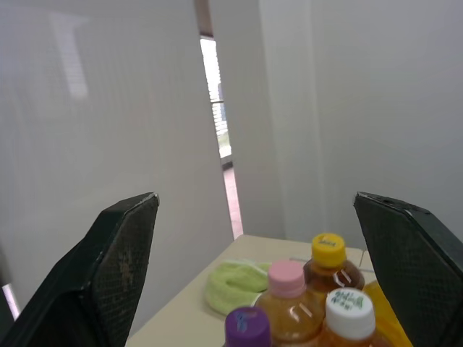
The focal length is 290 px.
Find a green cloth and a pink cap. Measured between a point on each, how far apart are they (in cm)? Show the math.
Green cloth: at (236, 282), depth ≈ 57.6 cm
Pink cap: at (286, 283), depth ≈ 22.4 cm
Gap across the image ≈ 13.8 cm
Depth gap = 57.6 - 22.4 = 35.2 cm
Distance = √(gap across the image² + depth gap²) = √(13.8² + 35.2²) = 37.8 cm
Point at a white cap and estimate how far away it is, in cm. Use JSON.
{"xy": [351, 319], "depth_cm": 18.1}
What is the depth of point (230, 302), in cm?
54.2
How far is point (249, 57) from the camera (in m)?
0.876
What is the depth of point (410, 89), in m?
0.809
